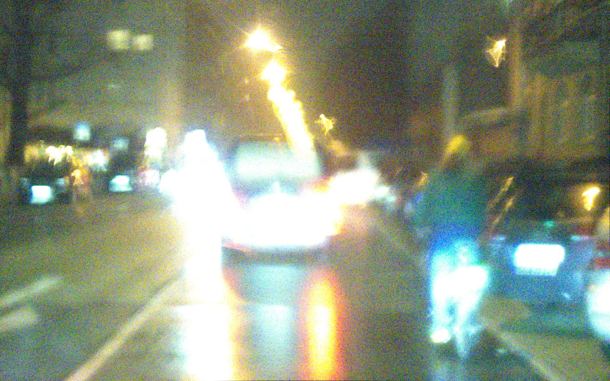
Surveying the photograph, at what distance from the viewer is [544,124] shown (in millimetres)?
40923

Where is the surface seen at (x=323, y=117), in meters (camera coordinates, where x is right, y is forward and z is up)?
(1.20, 62.31, 3.95)

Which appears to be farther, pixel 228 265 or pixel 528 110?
pixel 528 110

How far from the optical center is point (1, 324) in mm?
10201

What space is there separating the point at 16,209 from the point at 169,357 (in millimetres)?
26999

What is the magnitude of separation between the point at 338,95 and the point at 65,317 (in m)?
51.8

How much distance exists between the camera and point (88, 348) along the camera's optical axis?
8.96m

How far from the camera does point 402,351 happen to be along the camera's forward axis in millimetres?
9065

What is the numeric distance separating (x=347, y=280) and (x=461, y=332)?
594 centimetres

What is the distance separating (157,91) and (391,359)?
69.5 meters

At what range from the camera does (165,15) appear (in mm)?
77240

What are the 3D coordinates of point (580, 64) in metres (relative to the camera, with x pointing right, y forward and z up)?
(8.15, 31.98, 3.56)

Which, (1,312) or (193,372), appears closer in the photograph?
(193,372)

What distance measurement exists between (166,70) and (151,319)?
6775cm

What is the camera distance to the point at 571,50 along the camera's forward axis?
30951 millimetres

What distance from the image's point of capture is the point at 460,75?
69553mm

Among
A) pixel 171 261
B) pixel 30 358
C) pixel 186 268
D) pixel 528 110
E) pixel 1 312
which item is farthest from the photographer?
pixel 528 110

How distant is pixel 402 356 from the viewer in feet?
29.1

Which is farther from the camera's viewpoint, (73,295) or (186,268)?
(186,268)

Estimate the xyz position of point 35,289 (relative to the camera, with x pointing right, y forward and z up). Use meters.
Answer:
(-3.13, 12.71, -1.19)

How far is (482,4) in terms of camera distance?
5770 centimetres

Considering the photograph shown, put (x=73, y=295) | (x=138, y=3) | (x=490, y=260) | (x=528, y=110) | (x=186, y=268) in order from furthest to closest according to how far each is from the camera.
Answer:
1. (x=138, y=3)
2. (x=528, y=110)
3. (x=186, y=268)
4. (x=73, y=295)
5. (x=490, y=260)

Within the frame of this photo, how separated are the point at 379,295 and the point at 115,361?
495 cm
